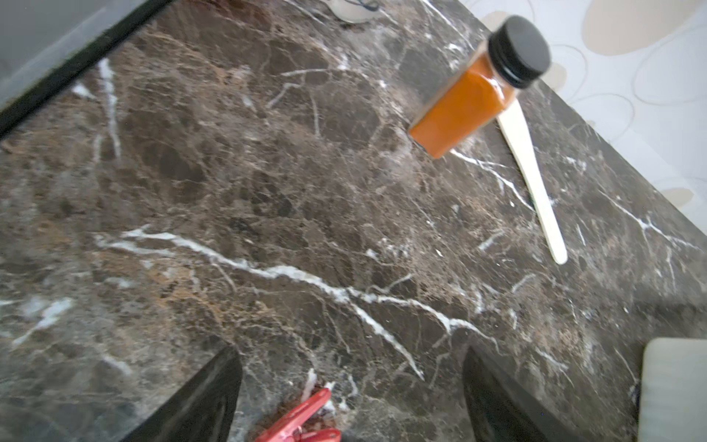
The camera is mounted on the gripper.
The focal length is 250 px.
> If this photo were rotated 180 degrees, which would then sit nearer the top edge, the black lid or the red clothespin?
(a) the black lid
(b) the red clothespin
b
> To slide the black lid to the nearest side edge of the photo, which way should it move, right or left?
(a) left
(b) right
b
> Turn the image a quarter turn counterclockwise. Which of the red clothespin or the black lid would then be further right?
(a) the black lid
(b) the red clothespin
b
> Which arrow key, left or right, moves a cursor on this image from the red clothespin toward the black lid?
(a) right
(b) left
a
